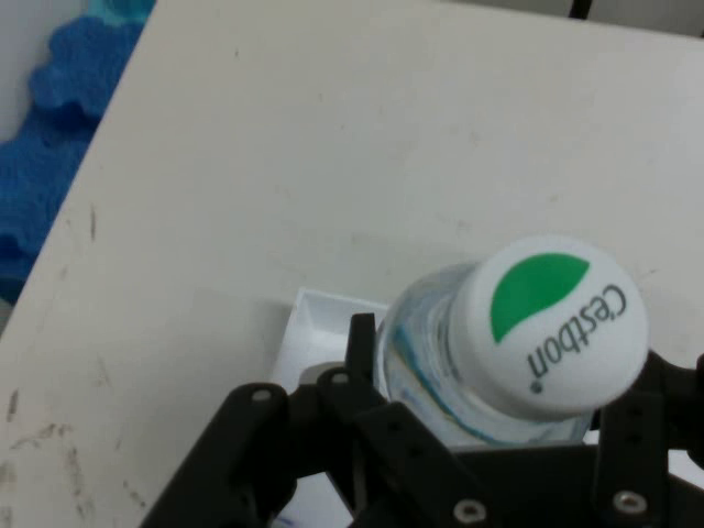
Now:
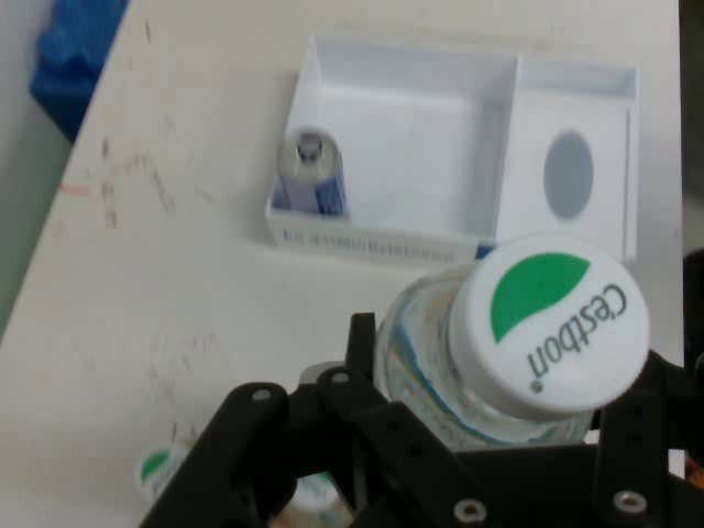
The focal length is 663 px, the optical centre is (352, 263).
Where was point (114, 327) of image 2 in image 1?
out of view
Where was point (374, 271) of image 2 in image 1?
out of view
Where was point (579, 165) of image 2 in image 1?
out of view
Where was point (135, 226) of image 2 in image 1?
out of view
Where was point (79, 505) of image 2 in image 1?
out of view
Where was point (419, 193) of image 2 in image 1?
hidden
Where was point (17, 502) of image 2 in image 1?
out of view
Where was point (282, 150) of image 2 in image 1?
out of view
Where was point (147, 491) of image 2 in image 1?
out of view
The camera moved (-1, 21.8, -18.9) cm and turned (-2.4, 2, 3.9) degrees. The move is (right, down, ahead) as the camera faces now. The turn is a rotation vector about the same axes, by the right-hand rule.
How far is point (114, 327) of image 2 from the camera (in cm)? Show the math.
Same point in image 1: out of view, so can't triangulate
Estimated depth ≈ 60.0 cm
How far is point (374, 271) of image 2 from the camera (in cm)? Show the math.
Same point in image 1: out of view, so can't triangulate
Estimated depth ≈ 60.6 cm
